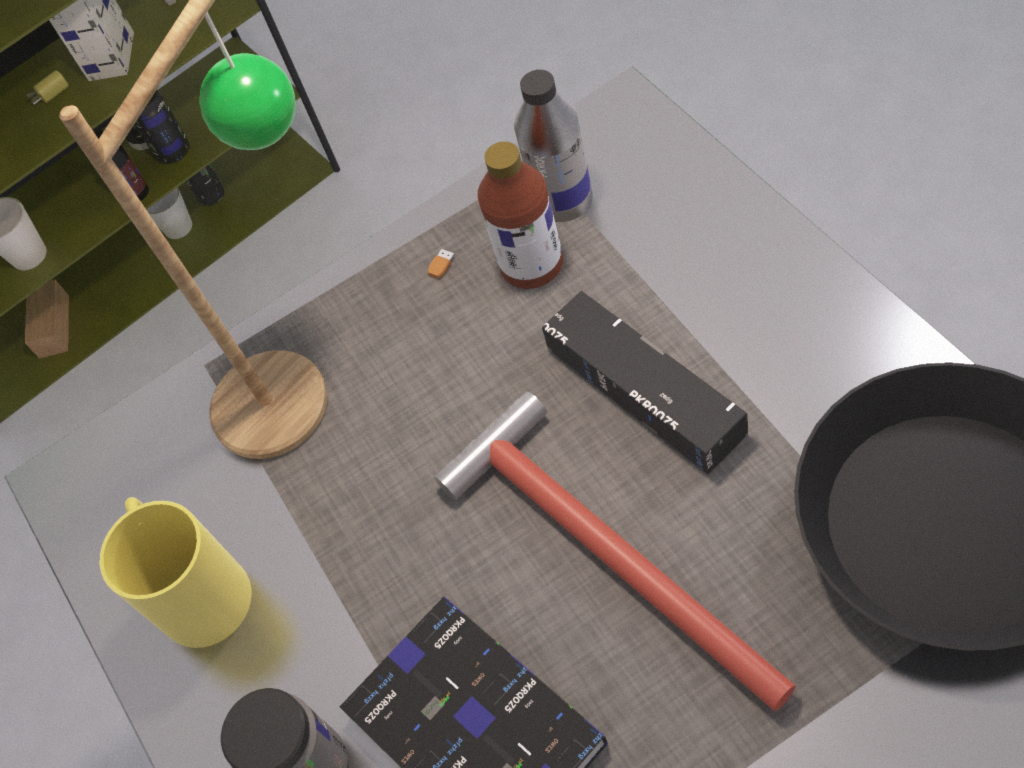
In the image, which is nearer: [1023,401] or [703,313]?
[1023,401]

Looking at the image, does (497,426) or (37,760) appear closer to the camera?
(497,426)

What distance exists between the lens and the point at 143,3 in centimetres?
205.7

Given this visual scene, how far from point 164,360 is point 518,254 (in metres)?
1.216

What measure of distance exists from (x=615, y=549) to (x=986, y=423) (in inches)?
12.60

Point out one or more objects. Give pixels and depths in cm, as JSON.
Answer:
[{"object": "ball", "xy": [247, 102], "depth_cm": 91.0}, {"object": "hammer", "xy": [607, 545], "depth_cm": 100.8}]

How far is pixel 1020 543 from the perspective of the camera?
971 millimetres

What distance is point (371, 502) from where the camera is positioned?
109.4cm

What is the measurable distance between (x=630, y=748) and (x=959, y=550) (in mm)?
297

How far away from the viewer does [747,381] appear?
1090 millimetres

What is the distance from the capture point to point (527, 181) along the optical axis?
3.549ft

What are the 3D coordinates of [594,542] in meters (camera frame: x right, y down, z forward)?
(0.066, 0.127, 1.013)

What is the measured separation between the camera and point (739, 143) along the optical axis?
86.82 inches

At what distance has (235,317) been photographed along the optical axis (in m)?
2.206

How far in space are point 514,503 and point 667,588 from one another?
15.9 centimetres

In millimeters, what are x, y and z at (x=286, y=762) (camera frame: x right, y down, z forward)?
(-158, 265, 883)

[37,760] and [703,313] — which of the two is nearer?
[703,313]

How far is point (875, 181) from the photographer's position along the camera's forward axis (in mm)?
2113
